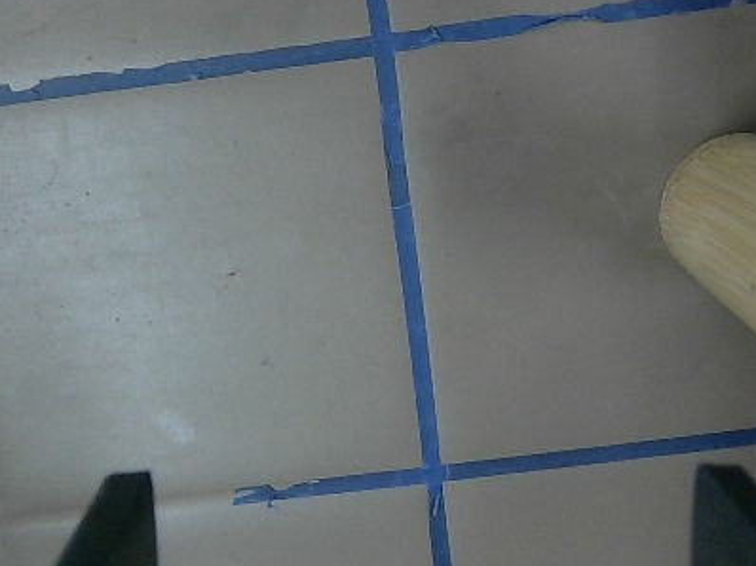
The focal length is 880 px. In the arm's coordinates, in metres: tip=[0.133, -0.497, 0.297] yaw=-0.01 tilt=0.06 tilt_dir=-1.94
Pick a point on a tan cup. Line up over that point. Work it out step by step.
Tan cup: at (749, 238)
Going straight down, the gripper lands at: (389, 199)
Offset right in the picture: about 0.146 m
Offset up in the picture: about -0.001 m
Picture right, in the arm's axes = (cos(yaw), sin(yaw)) = (cos(-0.01), sin(-0.01)) = (1.000, -0.010)
Picture up, in the arm's axes = (-sin(yaw), cos(yaw)) = (0.010, 1.000)
Move = offset right * picture right + offset up * picture up = 0.146 * (1.000, -0.010) + (-0.001) * (0.010, 1.000) = (0.146, -0.002) m
Target = tip + move = (0.133, -0.497) + (0.146, -0.002) = (0.279, -0.499) m
Length of the move = sqrt(0.146^2 + (-0.002)^2) = 0.146 m
Lined up before moving (within 0.02 m)? 0.146 >= 0.02, so no
